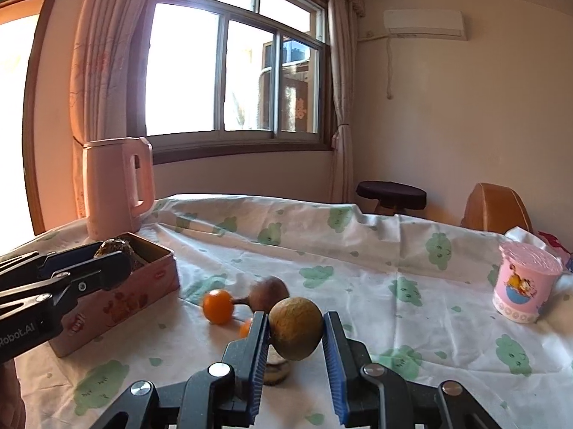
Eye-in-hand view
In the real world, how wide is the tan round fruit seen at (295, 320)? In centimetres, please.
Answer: Just about 2.2 centimetres.
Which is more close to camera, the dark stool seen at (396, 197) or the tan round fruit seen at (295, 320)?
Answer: It's the tan round fruit.
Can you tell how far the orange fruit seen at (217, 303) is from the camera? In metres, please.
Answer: 0.255 metres or so.
